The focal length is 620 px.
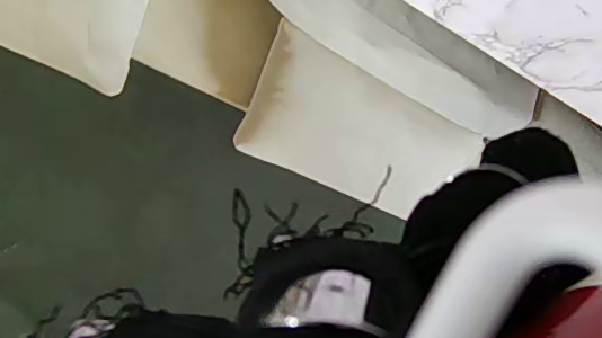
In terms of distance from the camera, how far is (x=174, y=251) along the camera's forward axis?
0.651 m

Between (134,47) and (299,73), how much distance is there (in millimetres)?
170

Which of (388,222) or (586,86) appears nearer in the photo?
(586,86)

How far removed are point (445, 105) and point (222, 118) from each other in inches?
11.23

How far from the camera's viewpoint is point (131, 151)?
62.4 cm

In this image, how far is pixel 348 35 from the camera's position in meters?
0.710

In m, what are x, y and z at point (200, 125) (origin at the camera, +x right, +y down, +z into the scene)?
(-0.097, -0.042, 0.659)

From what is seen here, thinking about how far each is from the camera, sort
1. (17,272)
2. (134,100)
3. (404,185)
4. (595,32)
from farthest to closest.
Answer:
1. (404,185)
2. (134,100)
3. (17,272)
4. (595,32)

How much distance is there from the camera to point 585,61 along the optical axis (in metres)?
0.556

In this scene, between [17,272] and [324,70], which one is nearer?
[17,272]

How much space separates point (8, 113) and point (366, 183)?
37.5 cm

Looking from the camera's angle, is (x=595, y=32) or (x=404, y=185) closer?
(x=595, y=32)

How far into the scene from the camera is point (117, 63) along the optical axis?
2.009ft

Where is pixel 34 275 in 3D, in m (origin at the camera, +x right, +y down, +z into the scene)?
(-0.225, 0.094, 0.577)

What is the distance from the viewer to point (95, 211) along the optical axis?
1.991 feet

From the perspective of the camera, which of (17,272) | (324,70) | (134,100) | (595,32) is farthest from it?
(324,70)

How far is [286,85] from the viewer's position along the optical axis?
2.280 feet

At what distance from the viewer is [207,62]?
656 mm

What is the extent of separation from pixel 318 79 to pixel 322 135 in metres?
0.063

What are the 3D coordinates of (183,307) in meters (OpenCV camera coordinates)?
(-0.118, 0.144, 0.660)

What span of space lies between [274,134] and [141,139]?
0.139 metres

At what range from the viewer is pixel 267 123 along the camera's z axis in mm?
690

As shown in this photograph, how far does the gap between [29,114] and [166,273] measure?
19.0 cm
